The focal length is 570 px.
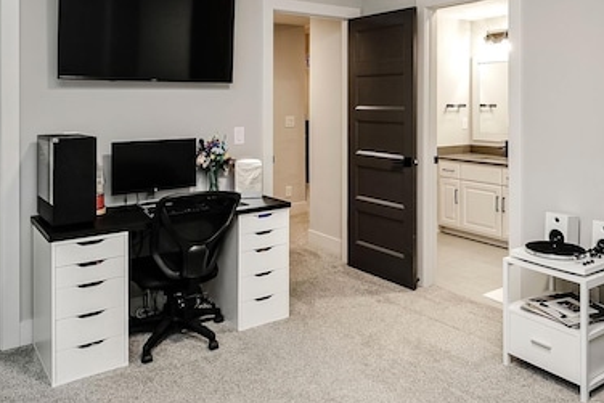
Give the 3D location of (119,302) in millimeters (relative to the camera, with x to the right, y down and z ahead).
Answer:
(-942, 521, 3033)

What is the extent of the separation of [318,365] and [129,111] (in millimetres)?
1920

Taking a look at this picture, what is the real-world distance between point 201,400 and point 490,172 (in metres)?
3.77

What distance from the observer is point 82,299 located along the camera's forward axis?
9.58 feet

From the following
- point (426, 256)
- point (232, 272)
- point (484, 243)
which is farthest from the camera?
point (484, 243)

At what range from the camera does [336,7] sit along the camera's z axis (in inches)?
176

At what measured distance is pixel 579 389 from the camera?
8.88 ft

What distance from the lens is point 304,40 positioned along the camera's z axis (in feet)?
22.1

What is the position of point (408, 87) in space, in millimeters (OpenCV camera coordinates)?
(773, -825, 4064)

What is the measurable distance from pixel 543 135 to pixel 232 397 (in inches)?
89.8

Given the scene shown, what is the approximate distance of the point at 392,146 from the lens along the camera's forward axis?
424 cm

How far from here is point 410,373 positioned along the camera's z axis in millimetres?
2929

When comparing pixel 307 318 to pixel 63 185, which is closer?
pixel 63 185

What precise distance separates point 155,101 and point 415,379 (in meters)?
2.29

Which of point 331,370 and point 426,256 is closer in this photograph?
point 331,370

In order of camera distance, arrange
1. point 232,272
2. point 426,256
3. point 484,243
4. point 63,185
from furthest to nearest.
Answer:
point 484,243
point 426,256
point 232,272
point 63,185

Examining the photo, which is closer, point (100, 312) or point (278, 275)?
point (100, 312)

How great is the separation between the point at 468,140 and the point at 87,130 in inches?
169

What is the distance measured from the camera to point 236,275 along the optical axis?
350 centimetres

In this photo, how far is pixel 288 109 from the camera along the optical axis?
22.3 feet

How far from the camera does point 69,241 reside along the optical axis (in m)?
2.84

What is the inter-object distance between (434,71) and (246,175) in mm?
1611

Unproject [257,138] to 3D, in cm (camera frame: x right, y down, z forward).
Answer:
(-32, -46, 414)
